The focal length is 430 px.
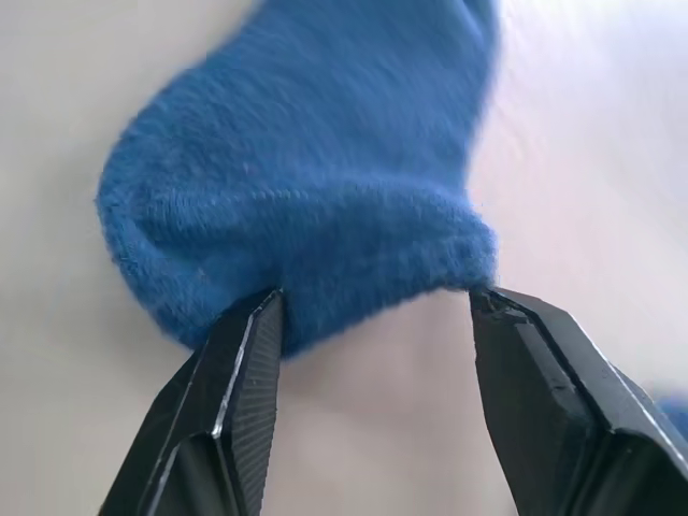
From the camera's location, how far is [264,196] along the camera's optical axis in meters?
0.098

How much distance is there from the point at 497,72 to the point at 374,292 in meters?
0.130

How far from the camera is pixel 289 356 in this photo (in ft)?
0.336

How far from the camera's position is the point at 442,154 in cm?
13.0

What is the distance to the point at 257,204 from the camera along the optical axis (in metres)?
0.098

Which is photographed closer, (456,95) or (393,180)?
(393,180)

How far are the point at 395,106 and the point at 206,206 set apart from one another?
64mm

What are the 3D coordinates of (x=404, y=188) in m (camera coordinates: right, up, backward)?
(0.016, 0.016, -0.100)

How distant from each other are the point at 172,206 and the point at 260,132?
0.029 m

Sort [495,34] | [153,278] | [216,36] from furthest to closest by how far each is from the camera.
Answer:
[495,34]
[216,36]
[153,278]

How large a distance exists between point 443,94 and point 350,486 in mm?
117

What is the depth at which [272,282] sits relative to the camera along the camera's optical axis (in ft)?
0.323

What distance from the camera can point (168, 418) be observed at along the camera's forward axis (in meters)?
0.061

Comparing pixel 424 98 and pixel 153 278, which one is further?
pixel 424 98

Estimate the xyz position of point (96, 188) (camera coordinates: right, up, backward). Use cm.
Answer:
(-5.3, 1.5, -9.2)

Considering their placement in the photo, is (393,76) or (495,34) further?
(495,34)

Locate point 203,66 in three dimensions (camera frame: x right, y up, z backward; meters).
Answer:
(-0.034, 0.049, -0.108)

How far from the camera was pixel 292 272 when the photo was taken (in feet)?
0.324

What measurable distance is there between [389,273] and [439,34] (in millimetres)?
90

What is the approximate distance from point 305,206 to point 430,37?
0.080 m

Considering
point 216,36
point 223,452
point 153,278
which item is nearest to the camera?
point 223,452

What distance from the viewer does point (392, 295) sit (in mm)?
94

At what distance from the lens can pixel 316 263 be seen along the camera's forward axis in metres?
0.099
